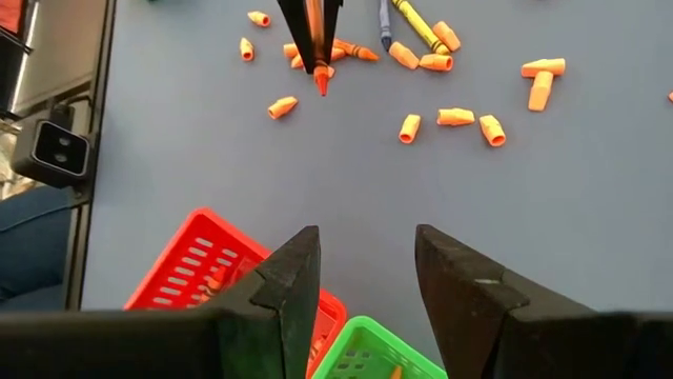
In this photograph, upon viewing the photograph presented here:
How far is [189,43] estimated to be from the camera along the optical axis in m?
0.364

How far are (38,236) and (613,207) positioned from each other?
0.666 m

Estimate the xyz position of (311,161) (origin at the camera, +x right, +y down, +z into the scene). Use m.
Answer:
(-0.019, -0.021, 0.263)

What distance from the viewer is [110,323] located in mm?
34

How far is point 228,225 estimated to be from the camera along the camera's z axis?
0.637 feet

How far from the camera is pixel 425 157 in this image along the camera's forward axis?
23.6cm

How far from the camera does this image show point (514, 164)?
217mm

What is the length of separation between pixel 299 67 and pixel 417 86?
0.357 ft

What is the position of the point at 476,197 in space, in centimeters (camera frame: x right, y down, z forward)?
(8.9, 0.6, 21.6)

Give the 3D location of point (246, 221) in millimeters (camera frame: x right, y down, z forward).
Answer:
(-68, 25, 260)

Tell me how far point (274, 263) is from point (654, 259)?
0.207 metres

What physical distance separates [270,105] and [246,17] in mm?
124

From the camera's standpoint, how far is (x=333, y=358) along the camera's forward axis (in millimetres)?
149

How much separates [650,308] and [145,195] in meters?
0.357

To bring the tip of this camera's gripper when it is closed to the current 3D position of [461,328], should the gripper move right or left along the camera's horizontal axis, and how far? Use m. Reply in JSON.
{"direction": "right", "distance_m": 0.018}

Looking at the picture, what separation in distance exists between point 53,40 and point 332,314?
2.890 meters

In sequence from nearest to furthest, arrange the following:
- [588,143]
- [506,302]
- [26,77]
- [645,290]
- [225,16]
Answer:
[506,302] → [645,290] → [588,143] → [225,16] → [26,77]

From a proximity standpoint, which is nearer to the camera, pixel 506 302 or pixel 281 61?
pixel 506 302

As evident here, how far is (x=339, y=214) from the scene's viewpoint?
24.0 centimetres

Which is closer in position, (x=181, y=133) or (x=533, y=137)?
(x=533, y=137)

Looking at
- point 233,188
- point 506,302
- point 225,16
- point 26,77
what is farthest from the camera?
point 26,77

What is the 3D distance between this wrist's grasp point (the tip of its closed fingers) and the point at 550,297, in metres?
0.054

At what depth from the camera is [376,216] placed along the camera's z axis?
231mm

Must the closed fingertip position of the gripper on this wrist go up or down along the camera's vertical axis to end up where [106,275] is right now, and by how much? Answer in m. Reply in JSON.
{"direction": "down", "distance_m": 0.054}

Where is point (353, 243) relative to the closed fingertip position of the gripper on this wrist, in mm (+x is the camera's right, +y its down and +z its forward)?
(1, 18, 120)

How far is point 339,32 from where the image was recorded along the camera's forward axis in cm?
30.5

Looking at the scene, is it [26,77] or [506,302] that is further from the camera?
[26,77]
